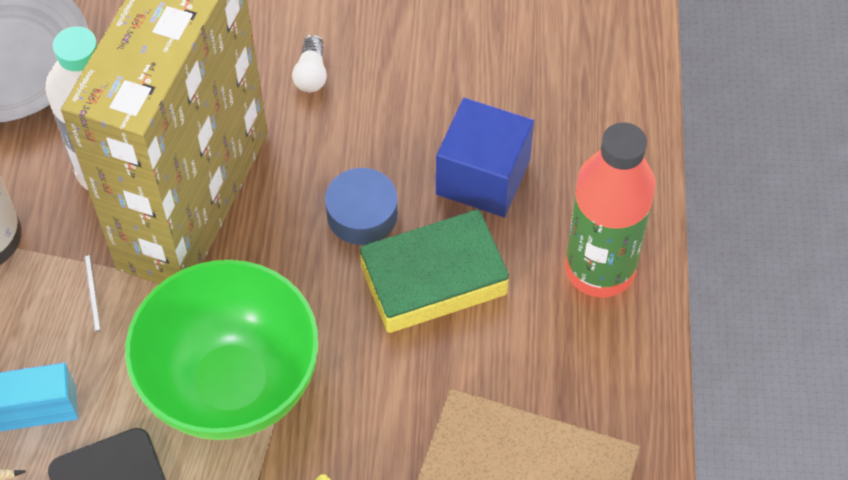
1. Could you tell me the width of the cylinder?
around 5.4 centimeters
